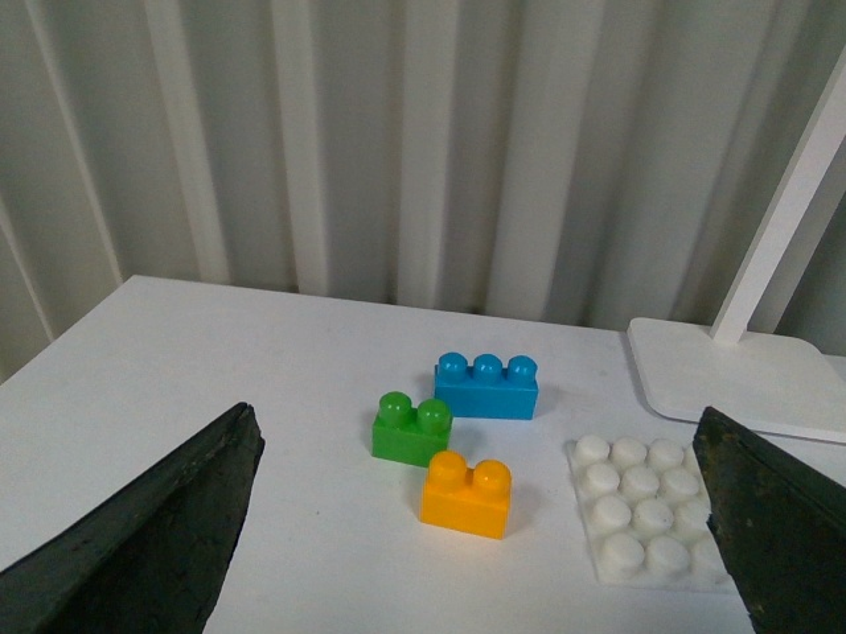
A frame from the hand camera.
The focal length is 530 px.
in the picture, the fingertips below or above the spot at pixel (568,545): above
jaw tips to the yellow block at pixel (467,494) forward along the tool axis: 8 in
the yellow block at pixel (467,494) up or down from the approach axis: down
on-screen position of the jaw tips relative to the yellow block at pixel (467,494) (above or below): above
